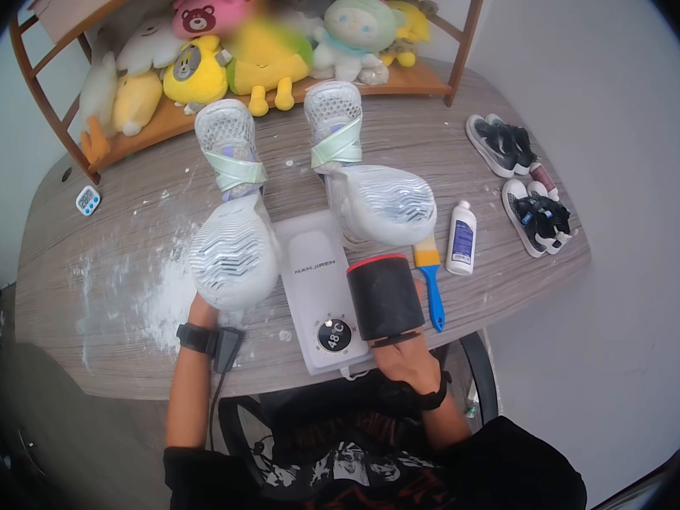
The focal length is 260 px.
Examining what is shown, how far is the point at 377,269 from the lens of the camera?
0.213m

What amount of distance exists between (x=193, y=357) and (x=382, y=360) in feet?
0.859

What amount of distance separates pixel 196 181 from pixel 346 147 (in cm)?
34.2

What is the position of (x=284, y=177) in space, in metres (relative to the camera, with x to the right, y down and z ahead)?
(-0.104, -0.147, 0.471)

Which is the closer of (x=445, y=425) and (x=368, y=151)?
(x=445, y=425)

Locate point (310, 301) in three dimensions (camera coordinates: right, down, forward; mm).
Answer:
(-37, 59, 326)

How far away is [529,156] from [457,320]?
0.450 metres

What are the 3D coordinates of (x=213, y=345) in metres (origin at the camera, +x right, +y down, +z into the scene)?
(-0.183, 0.132, 0.328)

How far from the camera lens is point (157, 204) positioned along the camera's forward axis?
0.443 metres

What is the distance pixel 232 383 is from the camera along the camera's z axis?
34.6cm

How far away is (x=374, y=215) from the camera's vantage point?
0.176 m

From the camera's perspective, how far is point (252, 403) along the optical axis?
0.540m

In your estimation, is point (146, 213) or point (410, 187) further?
point (146, 213)

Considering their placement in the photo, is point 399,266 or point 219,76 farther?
point 219,76

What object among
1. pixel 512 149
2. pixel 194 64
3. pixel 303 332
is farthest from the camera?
pixel 512 149

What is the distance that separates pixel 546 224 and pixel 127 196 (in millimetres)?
921

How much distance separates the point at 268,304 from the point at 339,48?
0.515 m

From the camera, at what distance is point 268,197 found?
45.9cm

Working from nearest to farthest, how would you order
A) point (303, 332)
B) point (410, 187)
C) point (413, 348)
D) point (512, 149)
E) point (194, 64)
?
point (410, 187), point (413, 348), point (303, 332), point (194, 64), point (512, 149)

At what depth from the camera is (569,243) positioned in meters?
0.472

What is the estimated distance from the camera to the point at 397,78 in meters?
0.559

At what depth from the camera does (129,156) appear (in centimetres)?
48.1

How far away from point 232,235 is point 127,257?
408mm
